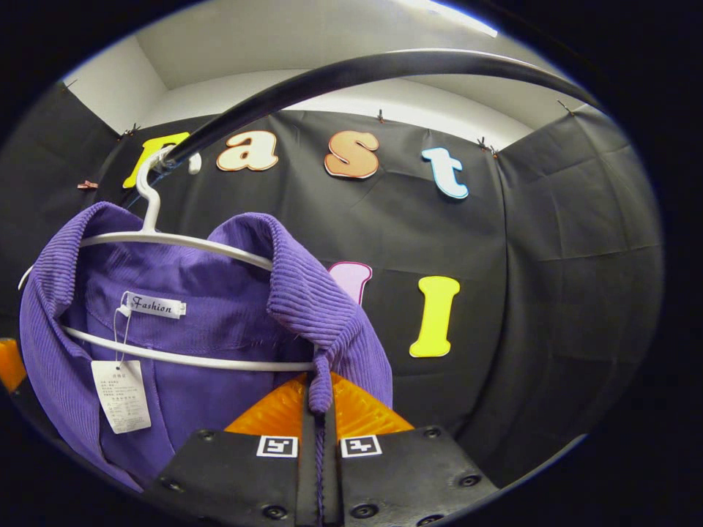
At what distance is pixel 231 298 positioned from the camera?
0.156m

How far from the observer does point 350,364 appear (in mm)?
141

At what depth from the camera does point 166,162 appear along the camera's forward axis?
123mm

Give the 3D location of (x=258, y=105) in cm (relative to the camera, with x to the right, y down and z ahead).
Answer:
(-4.4, -9.6, 9.0)

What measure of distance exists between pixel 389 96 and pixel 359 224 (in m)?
1.219

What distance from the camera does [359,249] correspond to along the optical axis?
0.705 metres

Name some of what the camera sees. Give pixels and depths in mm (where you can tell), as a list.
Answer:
- paper tag (121, 395)
- collar (304, 293): 125 mm

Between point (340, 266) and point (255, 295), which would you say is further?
point (340, 266)

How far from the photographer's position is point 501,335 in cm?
78.8

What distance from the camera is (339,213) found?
2.332 ft

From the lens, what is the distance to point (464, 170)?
87.2cm

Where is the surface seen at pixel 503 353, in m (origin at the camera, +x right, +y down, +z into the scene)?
(0.644, 0.405, 0.754)

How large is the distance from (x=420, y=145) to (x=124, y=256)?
1.032 m

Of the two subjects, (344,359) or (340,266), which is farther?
(340,266)

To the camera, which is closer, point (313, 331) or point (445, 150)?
point (313, 331)

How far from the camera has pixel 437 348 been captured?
28.40 inches

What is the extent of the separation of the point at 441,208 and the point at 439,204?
0.017 m

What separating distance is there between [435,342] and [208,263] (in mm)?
757
